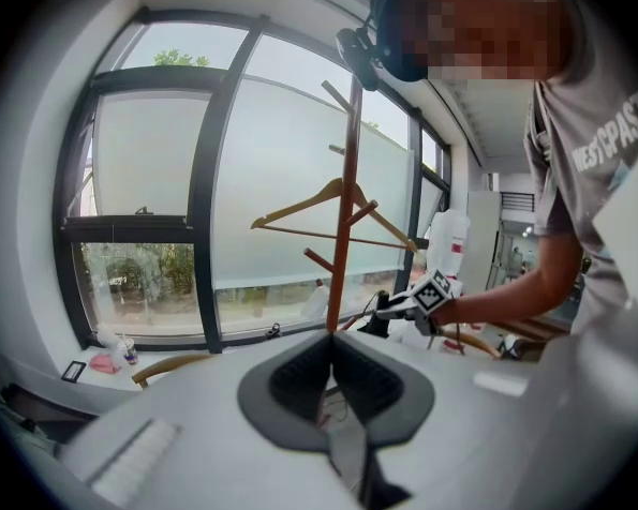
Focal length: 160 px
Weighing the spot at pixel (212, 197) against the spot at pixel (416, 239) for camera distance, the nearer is the spot at pixel (212, 197).
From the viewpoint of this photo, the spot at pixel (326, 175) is 101.5 centimetres away.
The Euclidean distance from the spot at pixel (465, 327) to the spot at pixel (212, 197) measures 217.9 centimetres.
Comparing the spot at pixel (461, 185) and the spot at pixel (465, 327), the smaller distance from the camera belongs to the spot at pixel (465, 327).
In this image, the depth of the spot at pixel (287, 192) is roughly 92.2 centimetres.
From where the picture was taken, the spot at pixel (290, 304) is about 111.0 centimetres away.
